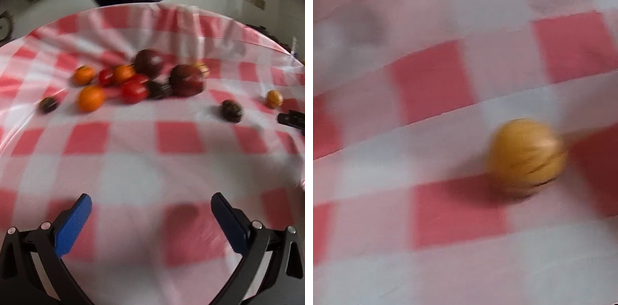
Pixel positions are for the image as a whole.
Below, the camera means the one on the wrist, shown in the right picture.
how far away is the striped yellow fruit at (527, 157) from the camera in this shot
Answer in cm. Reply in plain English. That's 18.4 centimeters.
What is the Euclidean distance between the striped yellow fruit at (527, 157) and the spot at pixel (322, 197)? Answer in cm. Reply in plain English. About 15.8 centimeters.
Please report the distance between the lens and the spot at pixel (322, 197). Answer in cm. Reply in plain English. About 22.8 centimeters.
